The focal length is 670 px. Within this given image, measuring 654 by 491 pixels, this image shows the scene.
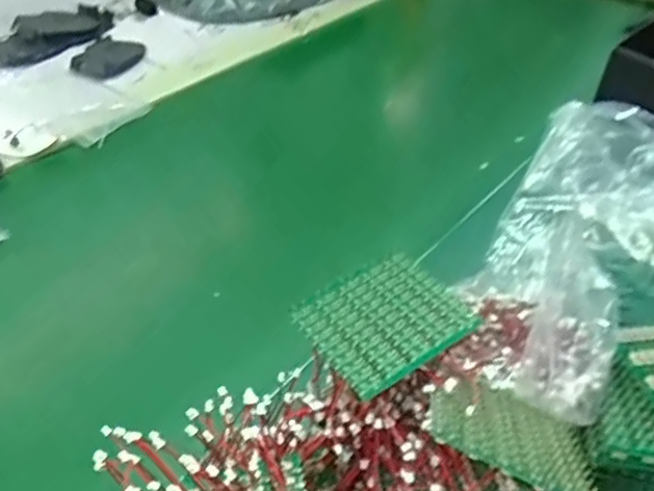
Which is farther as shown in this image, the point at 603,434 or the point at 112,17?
the point at 112,17

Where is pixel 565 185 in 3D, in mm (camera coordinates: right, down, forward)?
(245, -62, 692)

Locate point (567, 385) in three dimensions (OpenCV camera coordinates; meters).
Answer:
(0.144, 0.084, 0.404)

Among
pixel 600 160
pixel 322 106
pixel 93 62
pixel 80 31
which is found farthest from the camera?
pixel 322 106

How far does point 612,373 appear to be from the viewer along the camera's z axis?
1.401 ft

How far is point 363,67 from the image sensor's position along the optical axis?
1247 millimetres

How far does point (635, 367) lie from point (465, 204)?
3.335ft

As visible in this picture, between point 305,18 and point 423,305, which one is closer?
point 423,305

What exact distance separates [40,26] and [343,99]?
0.575 m

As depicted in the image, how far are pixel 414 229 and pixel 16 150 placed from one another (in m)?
0.878

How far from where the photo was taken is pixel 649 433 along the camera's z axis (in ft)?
1.305

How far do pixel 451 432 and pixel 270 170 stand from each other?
1.127 meters

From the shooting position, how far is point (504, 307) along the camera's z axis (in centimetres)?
46.8

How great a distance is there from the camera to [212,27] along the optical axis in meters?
0.990

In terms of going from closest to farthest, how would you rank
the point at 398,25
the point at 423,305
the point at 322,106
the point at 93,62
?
1. the point at 423,305
2. the point at 93,62
3. the point at 398,25
4. the point at 322,106

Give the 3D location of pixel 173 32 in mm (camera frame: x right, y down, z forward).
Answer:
(-228, -315, 993)

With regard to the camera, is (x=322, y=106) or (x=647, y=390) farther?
(x=322, y=106)

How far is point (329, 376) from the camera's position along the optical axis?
1.279 feet

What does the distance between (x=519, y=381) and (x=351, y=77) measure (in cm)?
94.6

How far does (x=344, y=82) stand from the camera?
1.280 m

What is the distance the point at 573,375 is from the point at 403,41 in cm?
92.7

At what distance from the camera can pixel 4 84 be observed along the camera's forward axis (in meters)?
0.773

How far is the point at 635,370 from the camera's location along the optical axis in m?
0.418
